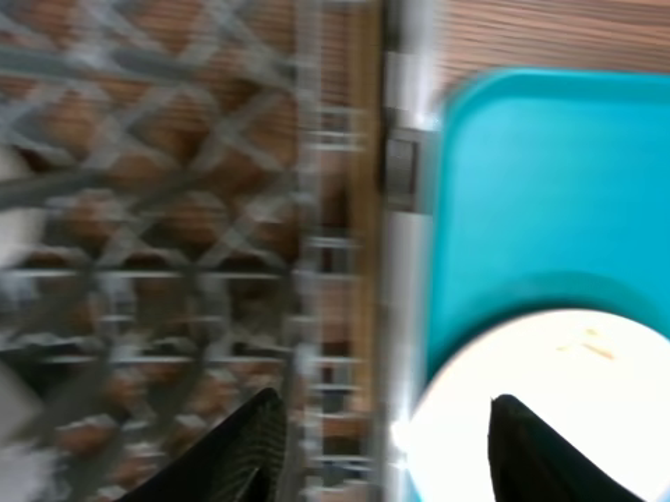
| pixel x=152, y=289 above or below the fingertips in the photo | Above. |
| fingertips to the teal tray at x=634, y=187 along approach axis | 190 millimetres. |
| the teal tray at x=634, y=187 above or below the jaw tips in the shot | Above. |
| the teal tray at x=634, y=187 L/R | Right. |
